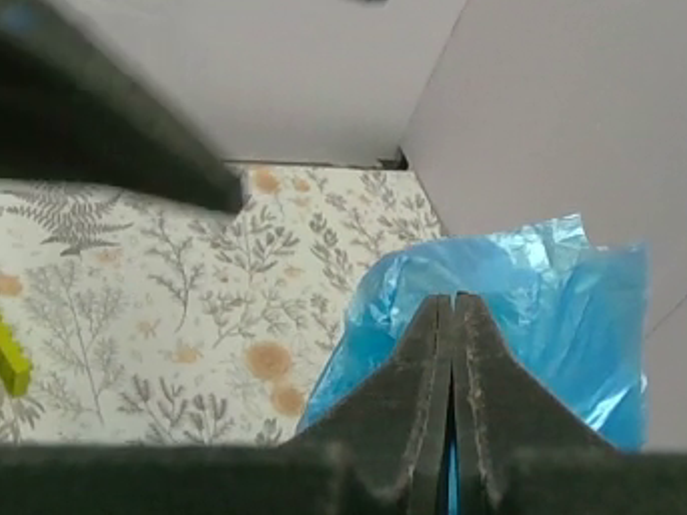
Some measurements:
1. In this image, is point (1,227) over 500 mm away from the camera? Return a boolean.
True
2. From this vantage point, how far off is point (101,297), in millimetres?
About 678 mm
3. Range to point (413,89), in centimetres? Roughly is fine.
About 91 cm
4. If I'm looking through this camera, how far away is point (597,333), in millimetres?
About 152 mm
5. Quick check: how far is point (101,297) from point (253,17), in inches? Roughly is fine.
About 12 in
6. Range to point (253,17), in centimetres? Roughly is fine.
About 77 cm
